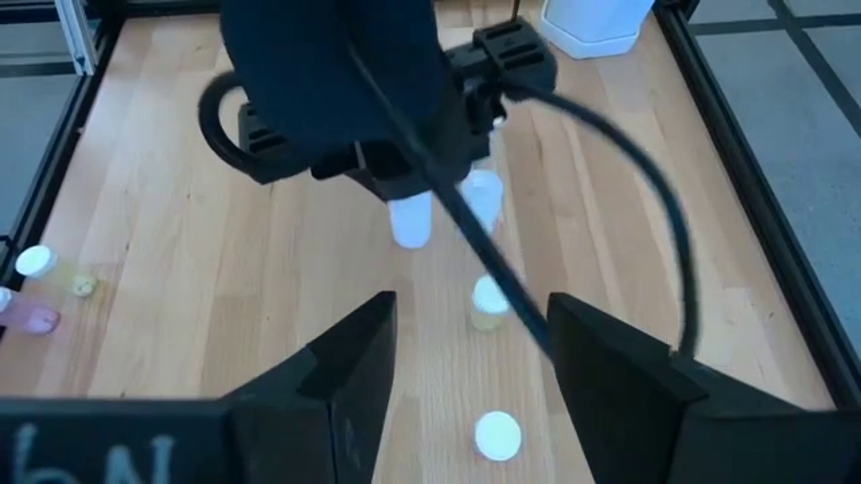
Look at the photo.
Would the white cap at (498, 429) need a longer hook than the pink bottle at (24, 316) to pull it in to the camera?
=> no
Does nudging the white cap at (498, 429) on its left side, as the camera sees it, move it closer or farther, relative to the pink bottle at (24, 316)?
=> farther
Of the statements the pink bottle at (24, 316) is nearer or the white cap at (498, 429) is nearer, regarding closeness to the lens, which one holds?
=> the white cap is nearer
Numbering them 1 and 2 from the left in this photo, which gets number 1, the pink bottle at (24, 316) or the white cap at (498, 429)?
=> the pink bottle
